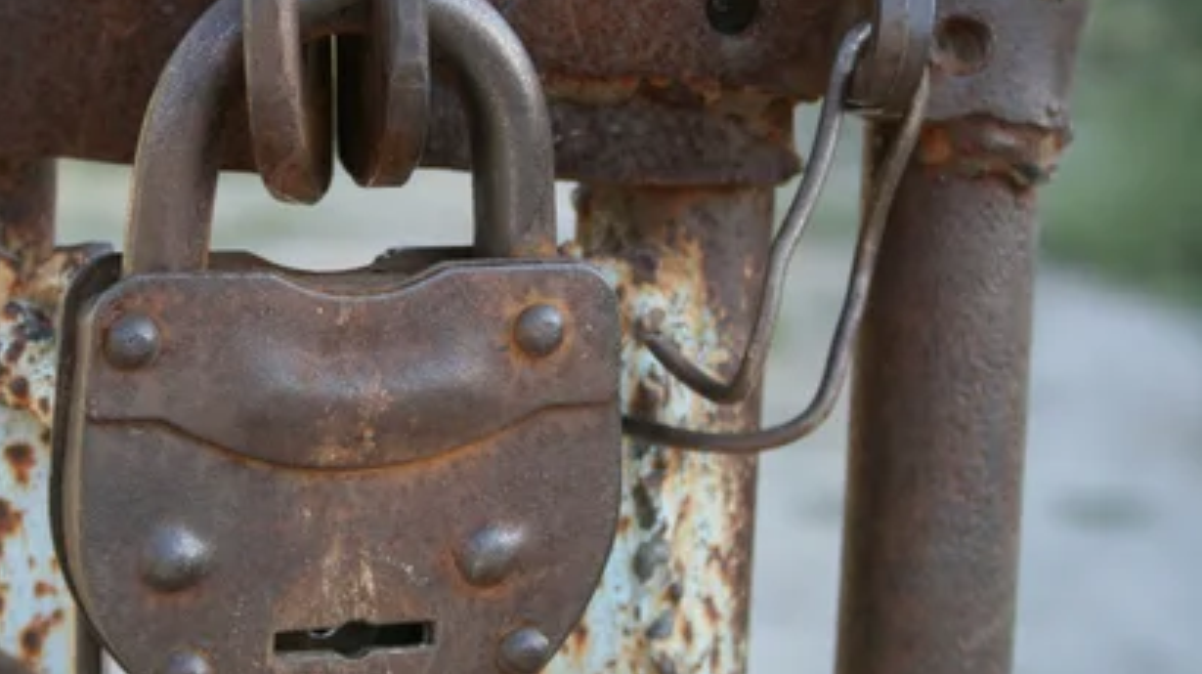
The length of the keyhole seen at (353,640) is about 24 mm.
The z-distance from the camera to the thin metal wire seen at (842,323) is 541 mm.
